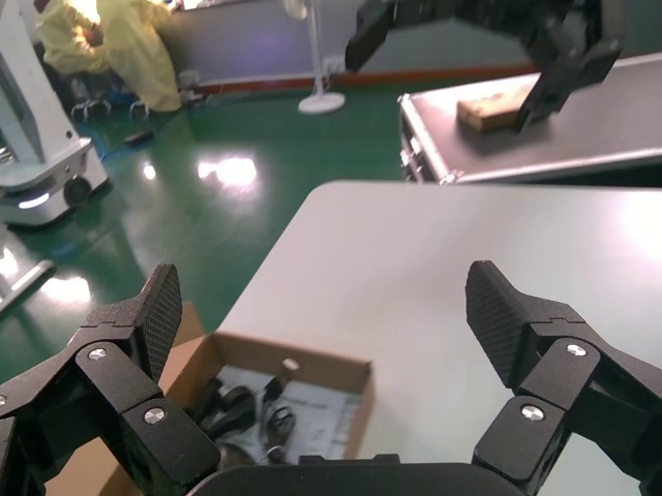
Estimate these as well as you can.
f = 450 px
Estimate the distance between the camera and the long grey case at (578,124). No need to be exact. The camera is 1.5m from the long grey case at (578,124).
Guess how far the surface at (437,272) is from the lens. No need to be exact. The surface at (437,272) sits about 0.6m away.
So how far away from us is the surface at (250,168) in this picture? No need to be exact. It's roughly 2.6m from the lens.
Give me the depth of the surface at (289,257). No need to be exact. It's about 0.6m away.
